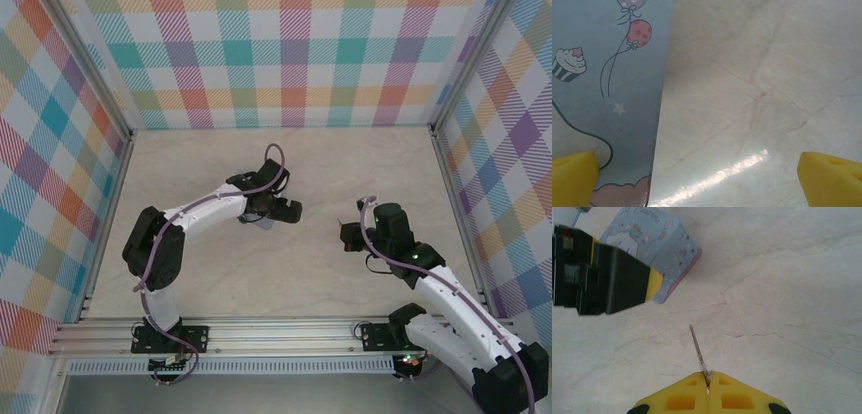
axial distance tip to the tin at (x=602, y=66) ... 3.1 centimeters
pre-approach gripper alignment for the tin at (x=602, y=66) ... 5.0 centimeters to the left, then 3.6 centimeters up
